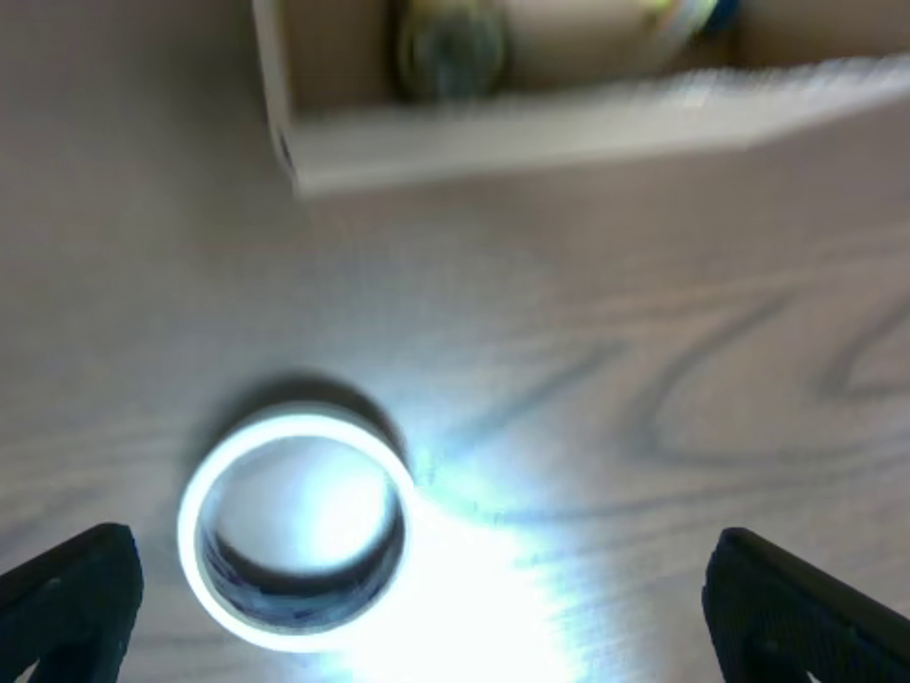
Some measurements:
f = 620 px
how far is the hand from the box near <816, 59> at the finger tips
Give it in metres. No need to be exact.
0.22
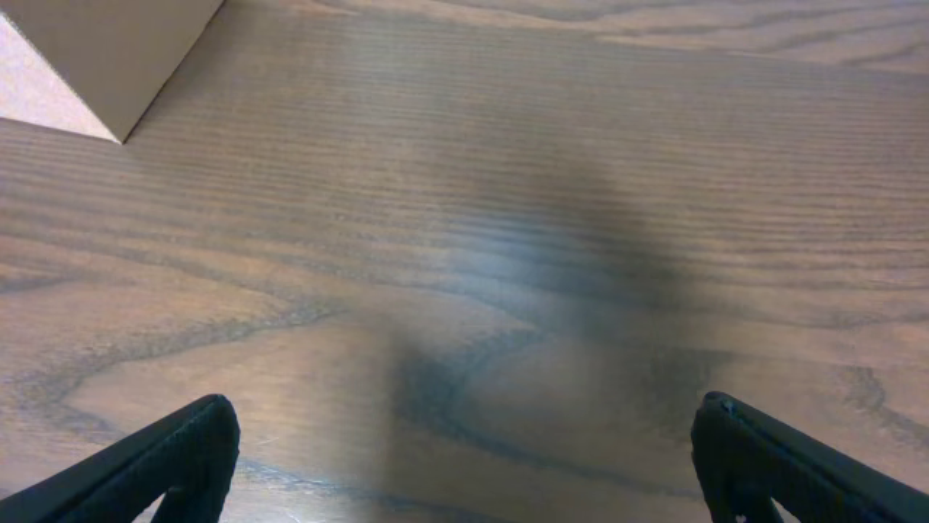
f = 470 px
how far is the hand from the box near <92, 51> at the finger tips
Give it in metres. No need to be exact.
0.22
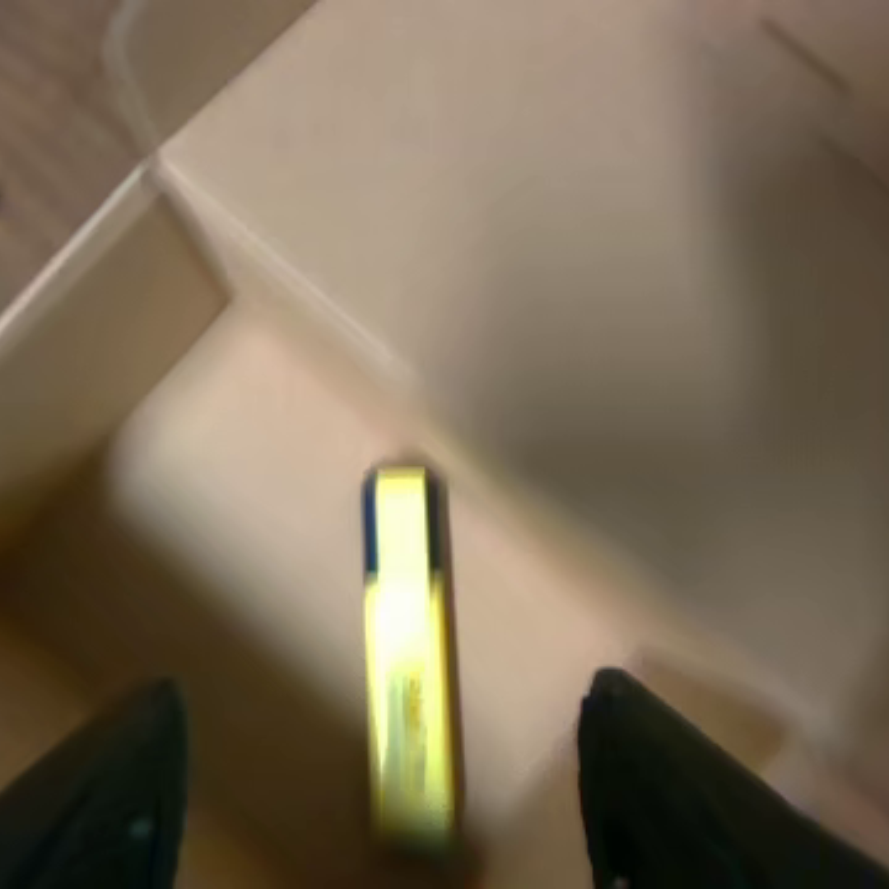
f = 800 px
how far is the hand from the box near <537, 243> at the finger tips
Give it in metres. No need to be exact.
0.12
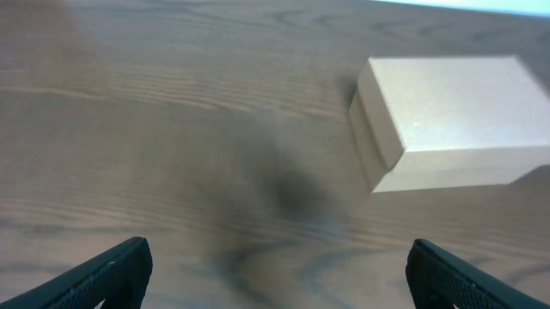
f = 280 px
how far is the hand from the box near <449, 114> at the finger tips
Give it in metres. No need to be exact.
0.27
